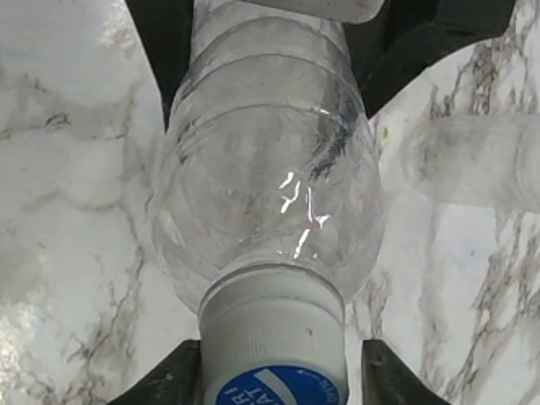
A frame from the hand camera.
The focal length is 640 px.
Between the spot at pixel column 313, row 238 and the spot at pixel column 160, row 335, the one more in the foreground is the spot at pixel column 313, row 238.
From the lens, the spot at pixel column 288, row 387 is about 12.2 centimeters away.
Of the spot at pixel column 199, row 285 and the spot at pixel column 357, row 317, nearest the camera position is the spot at pixel column 199, row 285.
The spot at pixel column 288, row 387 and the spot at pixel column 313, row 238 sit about 3.6 centimeters from each other.
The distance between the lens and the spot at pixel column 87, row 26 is 38.1 centimeters.
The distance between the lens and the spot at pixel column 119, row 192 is 39.4 centimeters.
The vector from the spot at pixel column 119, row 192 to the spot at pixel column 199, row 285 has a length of 25.6 centimeters.
